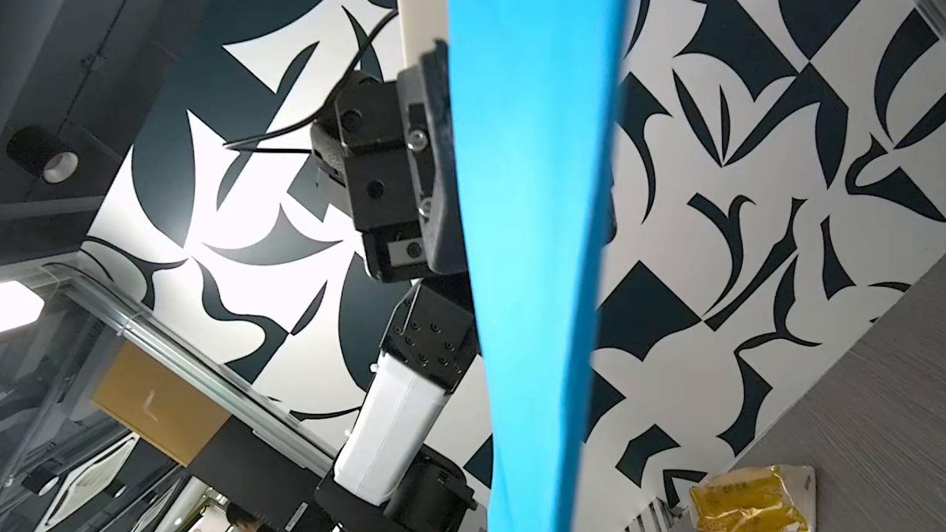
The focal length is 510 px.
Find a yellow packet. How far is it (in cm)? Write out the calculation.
Pixel: (752, 504)
Edges: (694, 516), (814, 497)
Size in the image = sqrt((814 - 694)^2 + (516 - 497)^2) = 121 px
Actual size ≈ 15.6 cm
Distance = focal length * actual size / size in the image = 510 * 15.6 / 121 = 65.8 cm
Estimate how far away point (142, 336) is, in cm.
73.7
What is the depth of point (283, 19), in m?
0.631
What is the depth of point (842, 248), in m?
0.726
